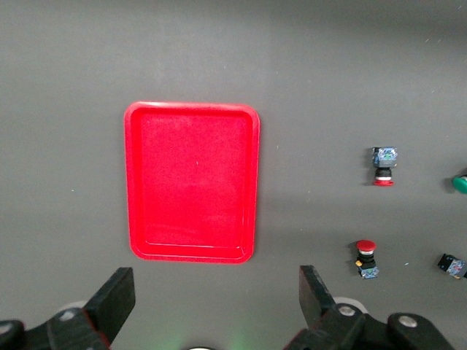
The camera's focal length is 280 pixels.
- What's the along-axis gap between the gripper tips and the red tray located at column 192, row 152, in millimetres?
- 432 mm.
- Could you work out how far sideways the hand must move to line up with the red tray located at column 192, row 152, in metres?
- Left by 0.081 m.
